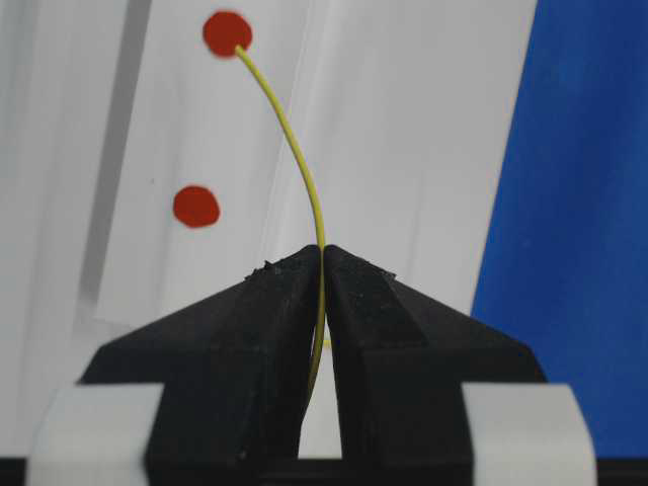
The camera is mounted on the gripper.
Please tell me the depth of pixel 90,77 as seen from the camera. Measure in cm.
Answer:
~23.9 centimetres.
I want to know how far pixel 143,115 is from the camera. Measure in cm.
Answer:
~23.0 centimetres.
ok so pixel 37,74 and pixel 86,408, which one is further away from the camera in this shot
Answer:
Pixel 37,74.
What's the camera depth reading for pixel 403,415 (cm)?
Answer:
~6.8 centimetres.
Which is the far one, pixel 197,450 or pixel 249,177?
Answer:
Pixel 249,177.
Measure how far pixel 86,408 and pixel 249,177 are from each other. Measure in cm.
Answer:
~17.0 centimetres.
